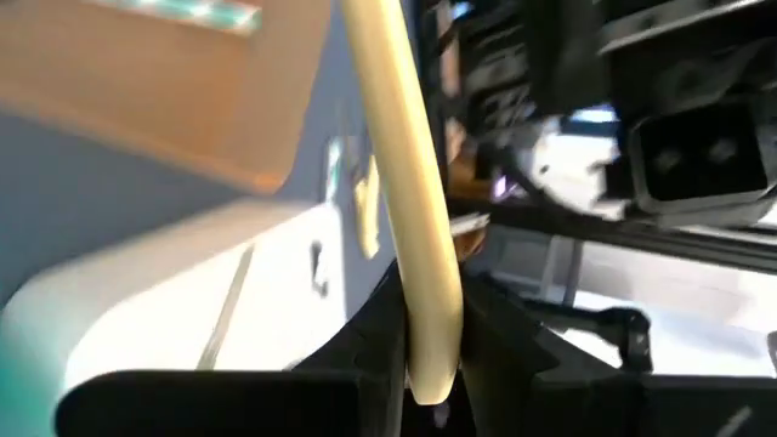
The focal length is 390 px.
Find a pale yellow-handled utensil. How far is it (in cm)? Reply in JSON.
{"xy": [407, 208], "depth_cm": 8.5}
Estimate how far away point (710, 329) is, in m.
2.29
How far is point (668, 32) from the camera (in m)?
0.15
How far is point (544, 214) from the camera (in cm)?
65.7
